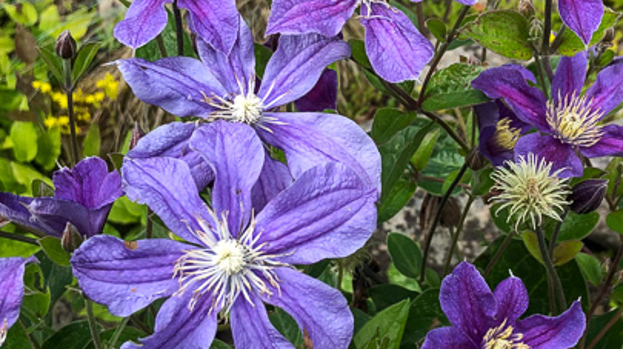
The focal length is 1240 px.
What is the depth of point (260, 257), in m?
0.440
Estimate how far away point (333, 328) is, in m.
0.427
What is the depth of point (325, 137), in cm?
44.4
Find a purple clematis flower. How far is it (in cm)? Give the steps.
Location: (233, 259)
Endpoints: (79, 283), (368, 237)
Size in pixels = √((368 − 79)² + (283 − 237)²) = 293 px
Physical size ≈ 10.2 cm
Distance from the camera = focal length × physical size ÷ size in pixels = 1240 × 10.2 ÷ 293 = 43.2 cm
